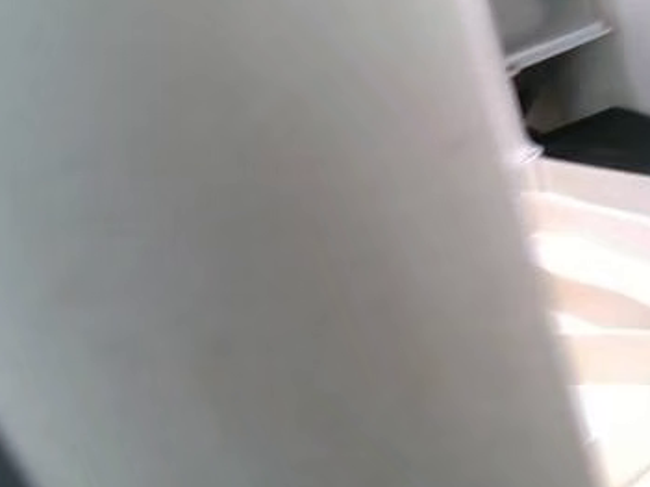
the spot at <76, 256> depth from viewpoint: 4.5 centimetres
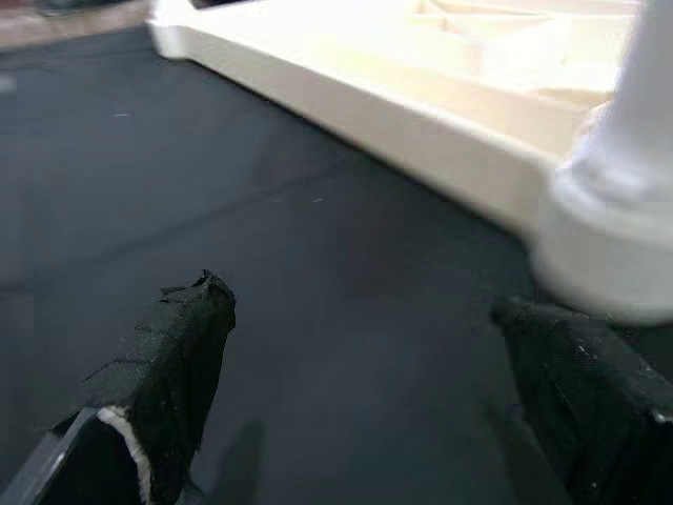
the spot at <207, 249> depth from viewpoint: 17.7 centimetres
